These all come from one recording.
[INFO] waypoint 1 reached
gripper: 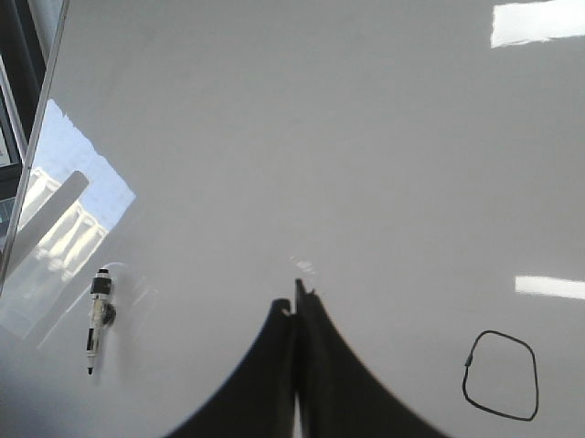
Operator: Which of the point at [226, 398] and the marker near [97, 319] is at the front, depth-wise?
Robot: The point at [226, 398]
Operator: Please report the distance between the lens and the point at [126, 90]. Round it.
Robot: 28in
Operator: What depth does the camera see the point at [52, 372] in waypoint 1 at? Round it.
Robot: 26in
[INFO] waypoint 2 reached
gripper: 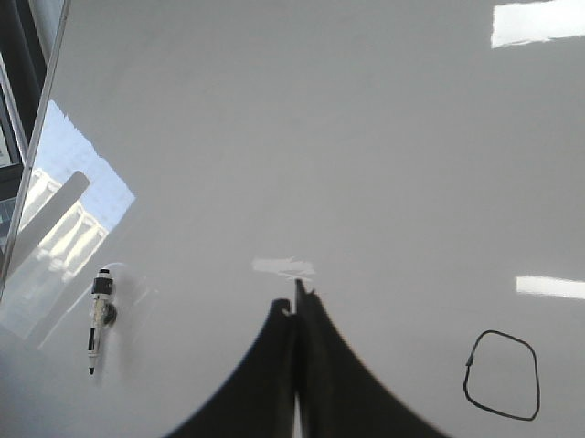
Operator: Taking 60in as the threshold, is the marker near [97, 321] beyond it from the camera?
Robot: No
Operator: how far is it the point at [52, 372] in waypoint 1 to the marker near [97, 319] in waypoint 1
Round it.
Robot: 5in
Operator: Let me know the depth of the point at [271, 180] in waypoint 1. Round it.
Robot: 22in
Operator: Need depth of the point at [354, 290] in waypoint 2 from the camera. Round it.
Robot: 19in
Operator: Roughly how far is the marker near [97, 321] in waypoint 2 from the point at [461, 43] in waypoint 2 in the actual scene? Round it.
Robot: 23in
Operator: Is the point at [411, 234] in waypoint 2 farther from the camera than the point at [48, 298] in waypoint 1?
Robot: No
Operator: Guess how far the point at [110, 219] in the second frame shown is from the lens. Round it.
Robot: 26in
